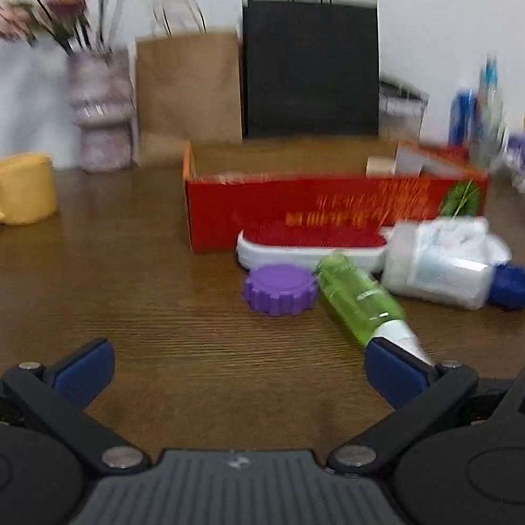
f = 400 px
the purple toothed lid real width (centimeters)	5.3
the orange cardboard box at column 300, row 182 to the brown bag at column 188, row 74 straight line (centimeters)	48.0
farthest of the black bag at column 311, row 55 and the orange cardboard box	black bag
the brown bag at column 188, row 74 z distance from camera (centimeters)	71.3
